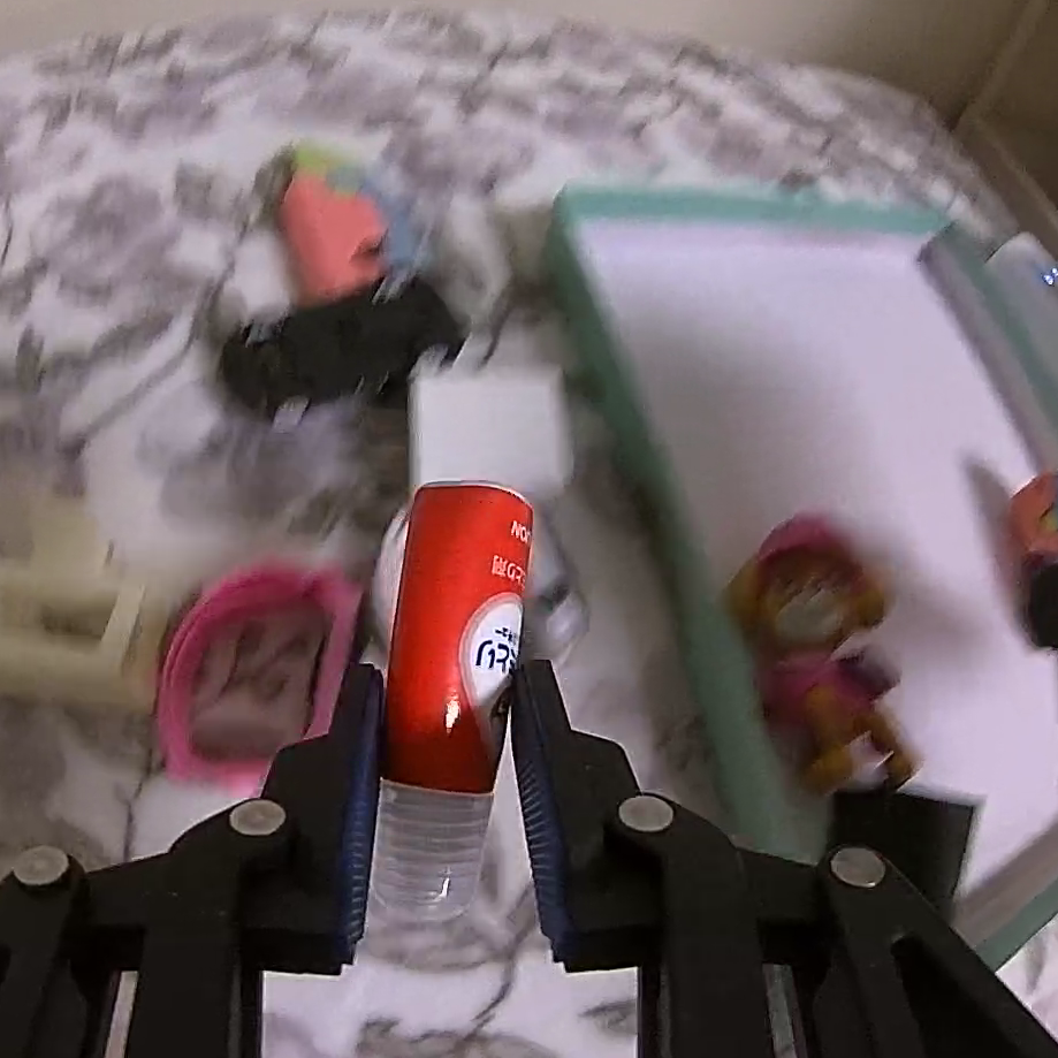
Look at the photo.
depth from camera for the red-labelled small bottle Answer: The depth of the red-labelled small bottle is 12 cm.
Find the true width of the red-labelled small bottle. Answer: The real width of the red-labelled small bottle is roughly 2 cm.
